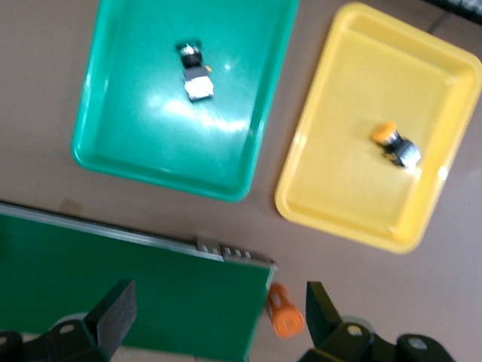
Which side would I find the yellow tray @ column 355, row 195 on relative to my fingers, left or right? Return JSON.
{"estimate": "right"}
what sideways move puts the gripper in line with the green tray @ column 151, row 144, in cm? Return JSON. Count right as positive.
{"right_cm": -12.1}
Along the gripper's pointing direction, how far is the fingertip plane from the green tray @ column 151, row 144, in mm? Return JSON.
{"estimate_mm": 276}
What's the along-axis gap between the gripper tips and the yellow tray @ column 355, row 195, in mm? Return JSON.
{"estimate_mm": 322}
